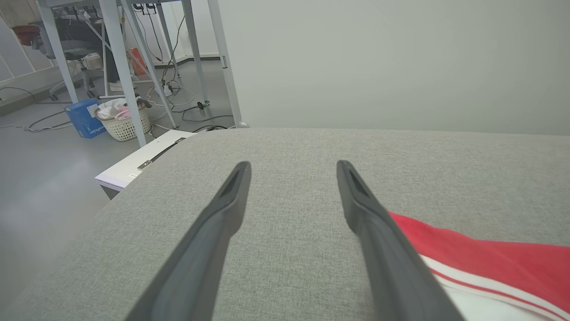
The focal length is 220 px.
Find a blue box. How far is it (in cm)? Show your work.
Pixel: (90, 127)
Edge pixels: (79, 101), (93, 136)
Apparent size = √((93 - 79)² + (136 - 101)²) = 38 px
Real size ≈ 22.9 cm
Distance = focal length × real size / apparent size = 220 × 22.9 / 38 = 132.6 cm
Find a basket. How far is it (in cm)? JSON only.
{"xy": [119, 127], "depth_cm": 121.6}
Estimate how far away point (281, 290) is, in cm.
18.7
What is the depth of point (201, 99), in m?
1.730
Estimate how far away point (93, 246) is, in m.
0.247
